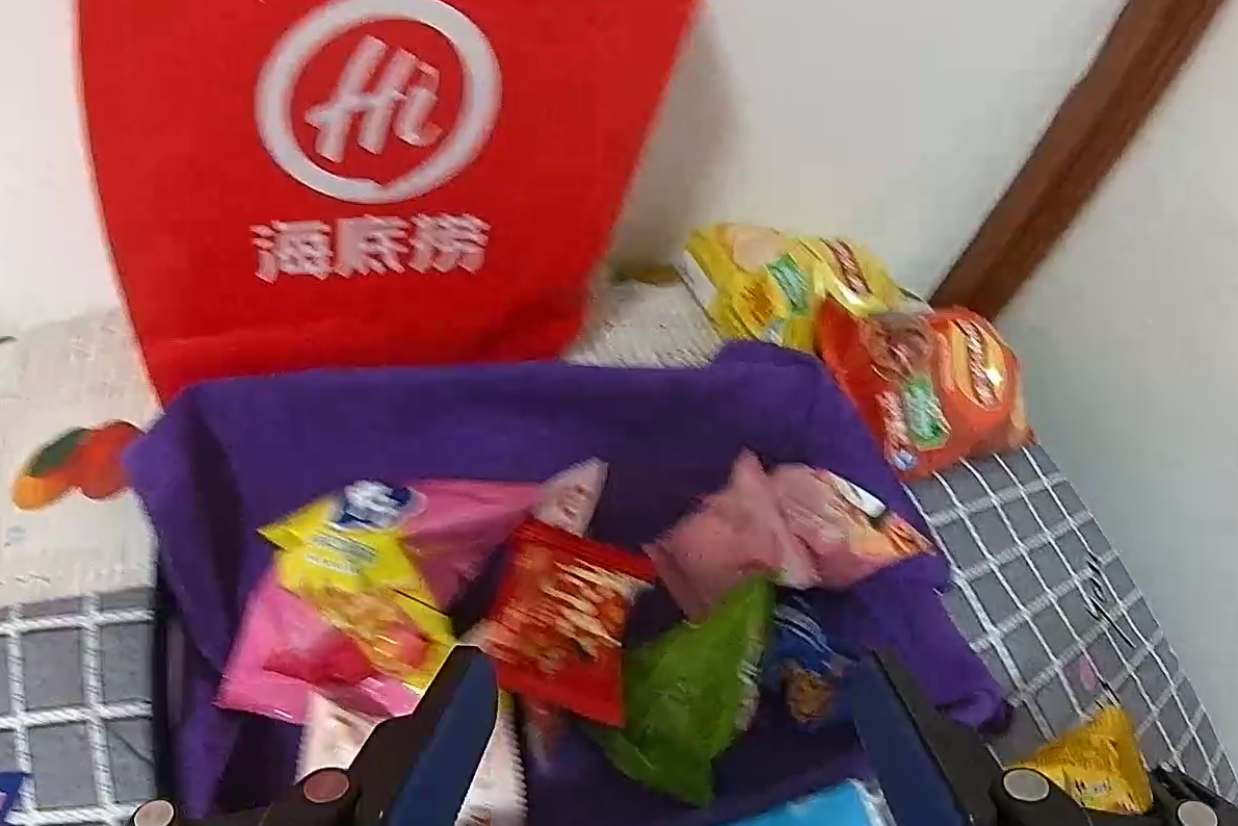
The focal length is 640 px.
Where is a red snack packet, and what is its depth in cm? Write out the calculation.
Pixel: (568, 589)
Edges: (497, 599), (621, 637)
Size in the image = sqrt((621 - 497)^2 + (637 - 599)^2) = 130 px
Physical size ≈ 4.3 cm
Depth = focal length * physical size / size in the image = 640 * 4.3 / 130 = 21.2 cm
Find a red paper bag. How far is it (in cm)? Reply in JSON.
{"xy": [383, 30], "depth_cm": 15.0}
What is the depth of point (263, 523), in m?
0.228
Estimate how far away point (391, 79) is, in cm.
16.7
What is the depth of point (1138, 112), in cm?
40.3
